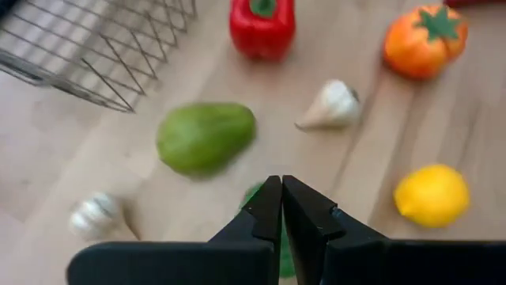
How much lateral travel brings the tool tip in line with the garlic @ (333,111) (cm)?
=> 7.0 centimeters to the right
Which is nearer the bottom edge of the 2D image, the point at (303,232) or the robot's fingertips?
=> The point at (303,232)
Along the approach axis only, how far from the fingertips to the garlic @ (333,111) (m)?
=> 0.165 meters
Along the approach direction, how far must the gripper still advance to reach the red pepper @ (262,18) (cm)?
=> 19.1 centimeters
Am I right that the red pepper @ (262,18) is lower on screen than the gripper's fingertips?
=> No
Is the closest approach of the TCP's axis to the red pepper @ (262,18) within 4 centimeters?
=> No
